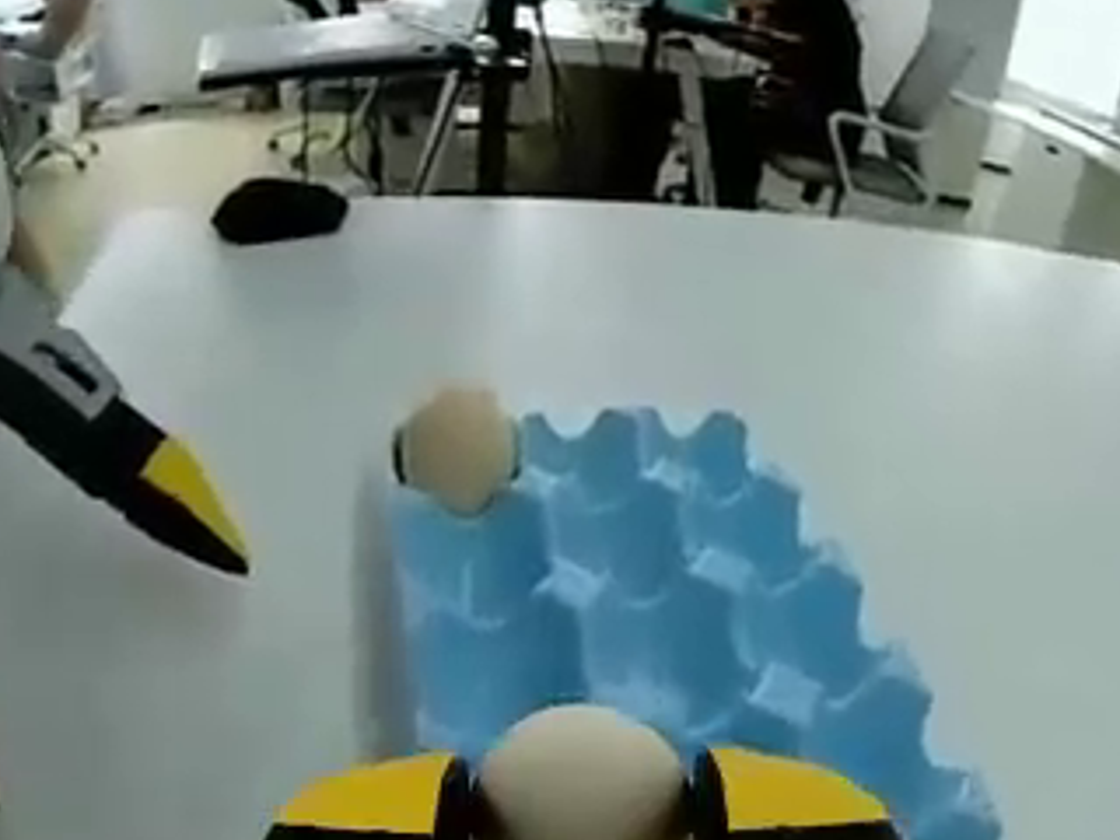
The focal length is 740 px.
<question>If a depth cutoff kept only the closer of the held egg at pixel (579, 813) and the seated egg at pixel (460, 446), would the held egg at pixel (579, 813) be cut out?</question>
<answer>No.</answer>
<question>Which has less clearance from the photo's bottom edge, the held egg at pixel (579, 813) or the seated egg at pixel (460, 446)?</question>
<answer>The held egg.</answer>
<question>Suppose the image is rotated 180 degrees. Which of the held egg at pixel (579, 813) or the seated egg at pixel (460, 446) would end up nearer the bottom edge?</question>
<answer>The seated egg.</answer>
